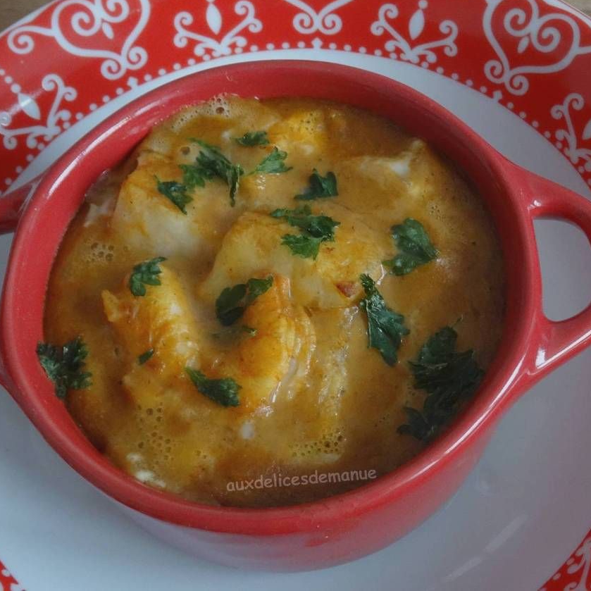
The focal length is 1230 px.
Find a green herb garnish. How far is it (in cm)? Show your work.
Pixel: (440, 383)
Endpoints: (421, 439), (456, 332)
Apparent size = sqrt((456 - 421)^2 + (439 - 332)^2) = 113 px
Real size ≈ 2.4 cm
Distance = focal length * real size / apparent size = 1230 * 2.4 / 113 = 26.1 cm
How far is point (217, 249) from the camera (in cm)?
27.8
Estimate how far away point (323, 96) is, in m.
0.301
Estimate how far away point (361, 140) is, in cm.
29.7
